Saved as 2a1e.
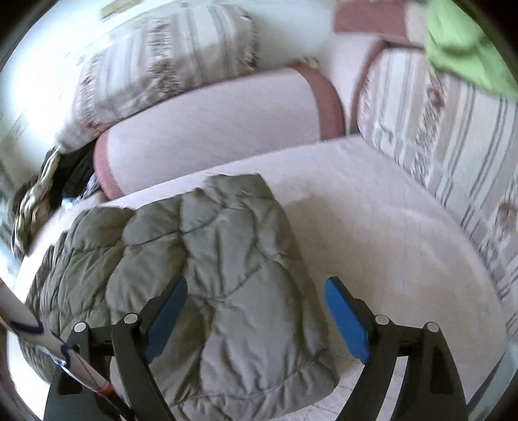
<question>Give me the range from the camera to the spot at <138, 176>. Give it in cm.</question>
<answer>~49.1 cm.</answer>
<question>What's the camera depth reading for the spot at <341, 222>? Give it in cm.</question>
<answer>~30.2 cm.</answer>
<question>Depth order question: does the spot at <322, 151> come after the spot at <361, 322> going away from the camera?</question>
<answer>Yep.</answer>
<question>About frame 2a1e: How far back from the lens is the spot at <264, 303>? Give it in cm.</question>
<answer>~14.6 cm.</answer>
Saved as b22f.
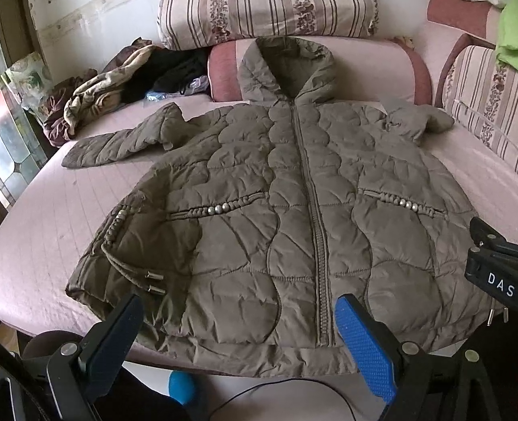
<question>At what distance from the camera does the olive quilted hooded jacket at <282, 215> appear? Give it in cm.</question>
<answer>~29.2 cm.</answer>
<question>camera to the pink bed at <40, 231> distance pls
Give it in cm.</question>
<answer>~35.5 cm.</answer>
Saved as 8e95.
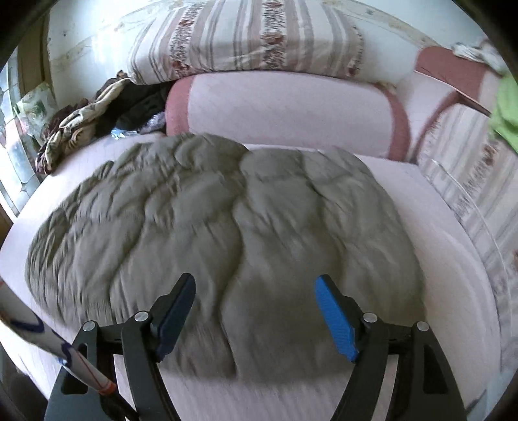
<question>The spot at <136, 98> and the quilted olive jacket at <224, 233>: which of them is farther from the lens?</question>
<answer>The spot at <136, 98>.</answer>
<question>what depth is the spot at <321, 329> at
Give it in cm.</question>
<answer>~12.3 cm.</answer>
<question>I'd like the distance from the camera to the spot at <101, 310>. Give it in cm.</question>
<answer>~11.4 cm.</answer>
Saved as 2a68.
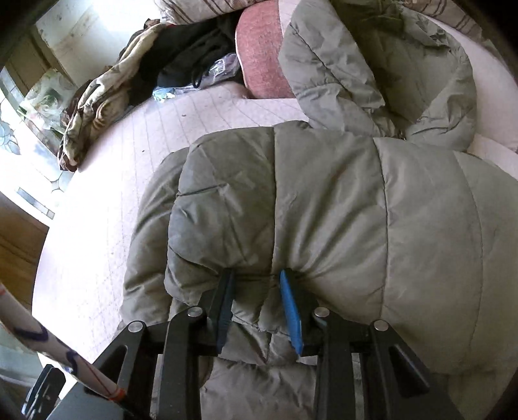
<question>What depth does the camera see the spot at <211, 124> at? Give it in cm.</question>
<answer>~29.7 cm.</answer>
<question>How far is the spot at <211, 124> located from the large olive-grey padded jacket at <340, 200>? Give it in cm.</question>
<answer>~27.3 cm.</answer>
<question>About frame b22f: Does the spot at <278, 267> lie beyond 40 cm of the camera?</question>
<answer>Nope.</answer>
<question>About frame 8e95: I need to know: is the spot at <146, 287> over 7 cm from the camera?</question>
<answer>Yep.</answer>
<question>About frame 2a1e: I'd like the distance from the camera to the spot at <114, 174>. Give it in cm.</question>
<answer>~47.4 cm.</answer>
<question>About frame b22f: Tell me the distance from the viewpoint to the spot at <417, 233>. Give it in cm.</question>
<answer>~24.7 cm.</answer>
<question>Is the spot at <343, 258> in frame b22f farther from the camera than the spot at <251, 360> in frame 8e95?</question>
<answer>Yep.</answer>
